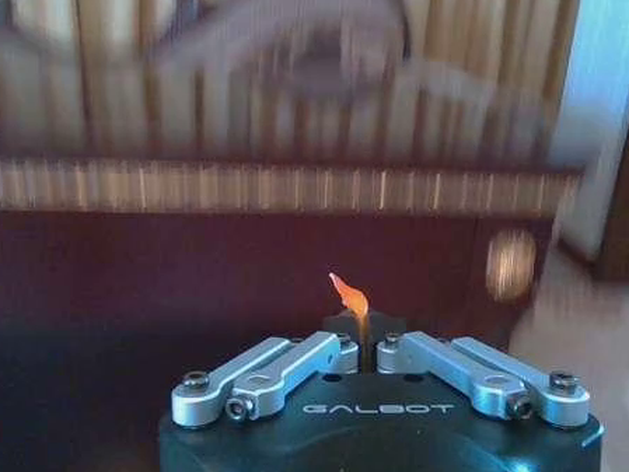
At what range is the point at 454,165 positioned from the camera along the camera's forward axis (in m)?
0.41

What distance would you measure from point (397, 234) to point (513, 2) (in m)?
2.43

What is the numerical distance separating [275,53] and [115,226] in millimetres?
1354

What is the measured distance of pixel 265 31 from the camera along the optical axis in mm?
1786

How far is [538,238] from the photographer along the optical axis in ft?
1.48

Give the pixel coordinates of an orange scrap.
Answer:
[349,296]

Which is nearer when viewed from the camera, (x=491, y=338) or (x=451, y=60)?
(x=491, y=338)

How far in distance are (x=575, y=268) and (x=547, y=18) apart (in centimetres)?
121.9

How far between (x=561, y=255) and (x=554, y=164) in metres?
1.94

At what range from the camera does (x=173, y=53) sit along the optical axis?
6.037 ft

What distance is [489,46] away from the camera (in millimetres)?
2456

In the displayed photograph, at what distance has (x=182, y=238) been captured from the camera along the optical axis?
41.7cm

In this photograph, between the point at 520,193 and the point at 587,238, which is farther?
the point at 587,238

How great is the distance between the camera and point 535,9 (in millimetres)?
2479

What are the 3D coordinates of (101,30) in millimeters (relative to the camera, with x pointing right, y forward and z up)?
(-910, 2311, 883)

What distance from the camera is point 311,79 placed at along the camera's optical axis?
5.427 ft

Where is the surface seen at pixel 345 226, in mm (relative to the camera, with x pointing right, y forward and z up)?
(24, 425, 8)

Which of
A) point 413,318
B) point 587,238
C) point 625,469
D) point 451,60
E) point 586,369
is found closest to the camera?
point 413,318
